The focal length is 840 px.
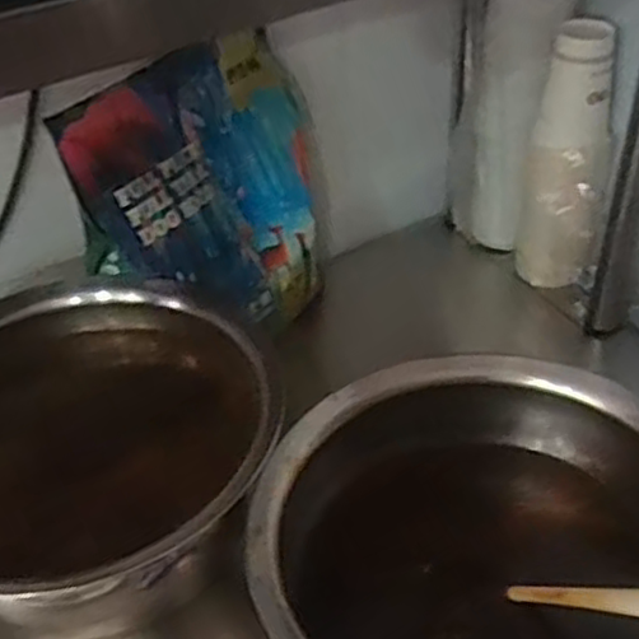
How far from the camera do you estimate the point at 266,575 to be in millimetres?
503

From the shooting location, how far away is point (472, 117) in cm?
94.5

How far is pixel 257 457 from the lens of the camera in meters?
0.582

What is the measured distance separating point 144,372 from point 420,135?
0.484 m

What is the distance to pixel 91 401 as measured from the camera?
26.74 inches

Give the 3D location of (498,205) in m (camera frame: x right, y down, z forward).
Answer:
(0.202, -0.127, 0.961)

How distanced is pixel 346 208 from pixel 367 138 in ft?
0.293

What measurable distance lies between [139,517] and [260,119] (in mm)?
403

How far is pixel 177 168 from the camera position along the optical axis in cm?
74.8

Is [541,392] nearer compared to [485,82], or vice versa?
[541,392]

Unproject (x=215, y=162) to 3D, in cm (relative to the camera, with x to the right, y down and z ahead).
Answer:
(-9.2, -13.9, 79.2)

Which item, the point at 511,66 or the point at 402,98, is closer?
the point at 511,66

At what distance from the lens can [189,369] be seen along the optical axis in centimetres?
71.1

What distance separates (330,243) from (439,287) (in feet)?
0.498

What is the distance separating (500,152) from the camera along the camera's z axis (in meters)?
0.924

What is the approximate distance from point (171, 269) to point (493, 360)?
0.283 meters

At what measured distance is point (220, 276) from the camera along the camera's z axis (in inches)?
30.10

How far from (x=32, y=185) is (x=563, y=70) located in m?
0.511

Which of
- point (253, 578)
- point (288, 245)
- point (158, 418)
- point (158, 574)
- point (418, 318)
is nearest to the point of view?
point (253, 578)

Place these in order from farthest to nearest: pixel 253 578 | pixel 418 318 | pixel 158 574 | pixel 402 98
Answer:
1. pixel 418 318
2. pixel 402 98
3. pixel 158 574
4. pixel 253 578

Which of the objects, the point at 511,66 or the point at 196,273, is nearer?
the point at 196,273

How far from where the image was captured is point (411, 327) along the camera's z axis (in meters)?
1.137

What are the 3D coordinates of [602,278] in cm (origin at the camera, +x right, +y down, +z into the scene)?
(29.2, -4.2, 85.9)
